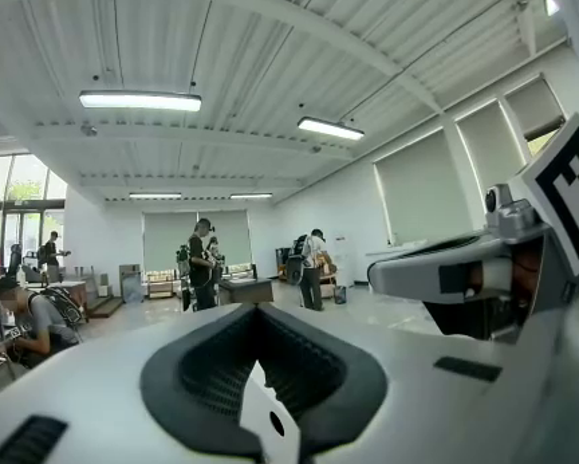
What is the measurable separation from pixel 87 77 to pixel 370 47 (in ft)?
9.28

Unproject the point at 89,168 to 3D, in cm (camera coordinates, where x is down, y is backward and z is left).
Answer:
(-109.7, -252.0, 366.9)

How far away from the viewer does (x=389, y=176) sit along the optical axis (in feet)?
12.59

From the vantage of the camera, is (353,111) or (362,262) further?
(362,262)

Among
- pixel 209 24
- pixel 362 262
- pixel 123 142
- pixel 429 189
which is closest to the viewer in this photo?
pixel 209 24

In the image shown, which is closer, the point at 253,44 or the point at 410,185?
the point at 253,44

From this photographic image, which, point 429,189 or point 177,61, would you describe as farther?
point 429,189

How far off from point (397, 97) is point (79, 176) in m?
5.74

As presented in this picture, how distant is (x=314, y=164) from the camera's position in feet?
15.11

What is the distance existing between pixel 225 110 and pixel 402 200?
345.3cm

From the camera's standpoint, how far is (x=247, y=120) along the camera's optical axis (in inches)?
97.06

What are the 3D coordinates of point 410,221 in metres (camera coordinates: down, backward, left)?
(-0.144, -3.610, -2.266)

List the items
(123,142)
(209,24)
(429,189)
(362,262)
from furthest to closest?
(362,262) → (429,189) → (123,142) → (209,24)

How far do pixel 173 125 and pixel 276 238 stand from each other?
3.89 metres

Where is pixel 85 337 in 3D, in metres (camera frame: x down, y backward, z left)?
(1.630, -1.862, 2.765)

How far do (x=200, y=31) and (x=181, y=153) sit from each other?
223.9 cm

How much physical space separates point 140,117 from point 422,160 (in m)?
4.50

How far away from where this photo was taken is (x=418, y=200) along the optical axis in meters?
3.46

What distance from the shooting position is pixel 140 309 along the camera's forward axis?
3.63m

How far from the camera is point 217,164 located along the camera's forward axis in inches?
145.30

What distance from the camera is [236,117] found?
2.37 m

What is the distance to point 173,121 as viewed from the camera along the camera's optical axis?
82.68 inches

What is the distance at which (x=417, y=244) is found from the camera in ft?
10.67
